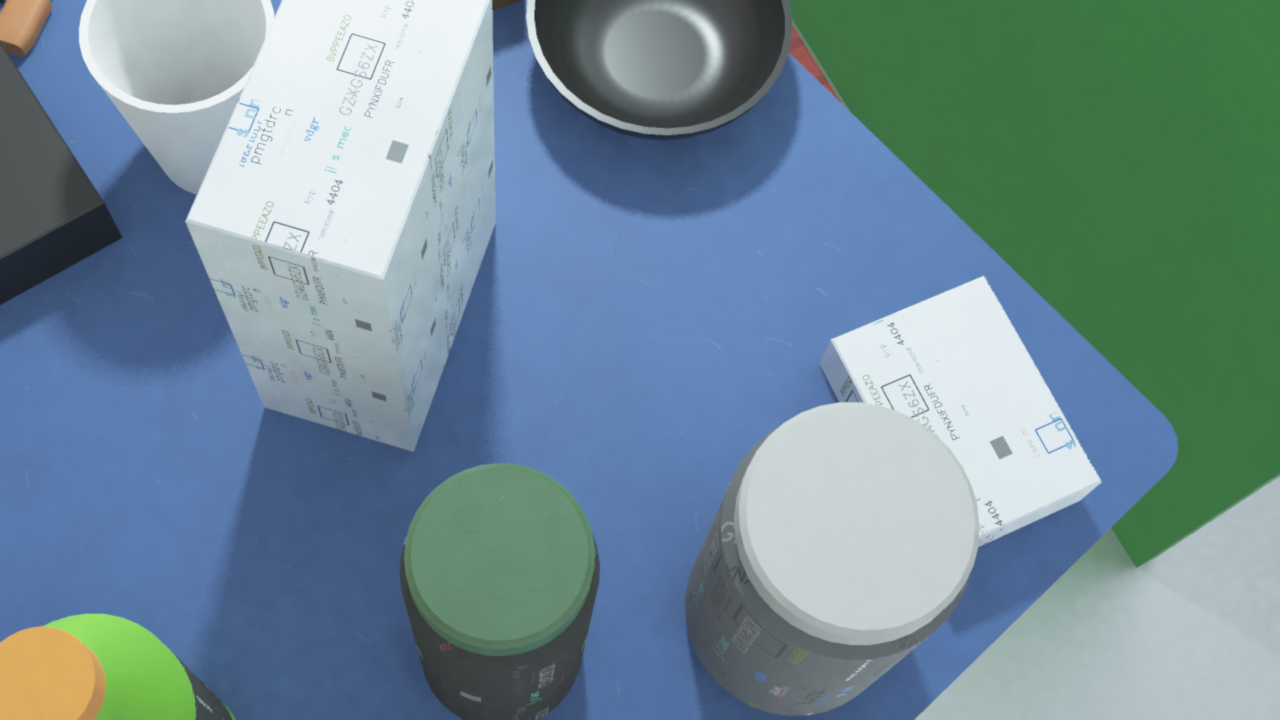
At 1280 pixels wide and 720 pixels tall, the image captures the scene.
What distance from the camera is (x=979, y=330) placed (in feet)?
2.115

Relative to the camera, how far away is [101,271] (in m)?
0.655

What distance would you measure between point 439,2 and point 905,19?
0.836 m

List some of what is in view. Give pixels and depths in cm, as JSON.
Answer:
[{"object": "box", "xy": [354, 206], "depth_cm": 48.9}, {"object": "bowl", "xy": [661, 60], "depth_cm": 70.4}]

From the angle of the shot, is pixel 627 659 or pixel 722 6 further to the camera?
pixel 722 6

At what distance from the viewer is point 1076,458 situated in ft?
2.062

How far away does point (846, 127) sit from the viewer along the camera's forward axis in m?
0.704

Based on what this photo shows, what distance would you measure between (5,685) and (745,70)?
1.310 feet

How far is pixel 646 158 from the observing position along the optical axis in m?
0.692

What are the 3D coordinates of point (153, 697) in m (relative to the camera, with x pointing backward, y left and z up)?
(-0.471, 0.140, -0.097)

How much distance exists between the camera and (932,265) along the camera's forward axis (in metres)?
0.684

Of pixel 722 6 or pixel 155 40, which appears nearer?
pixel 155 40

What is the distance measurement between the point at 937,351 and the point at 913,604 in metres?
0.172

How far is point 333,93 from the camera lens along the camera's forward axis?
502mm

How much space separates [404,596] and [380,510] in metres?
0.144

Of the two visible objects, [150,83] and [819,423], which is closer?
[819,423]

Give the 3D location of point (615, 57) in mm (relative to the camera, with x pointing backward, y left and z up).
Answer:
(-703, 11, 130)

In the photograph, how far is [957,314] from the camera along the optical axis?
64.6 cm
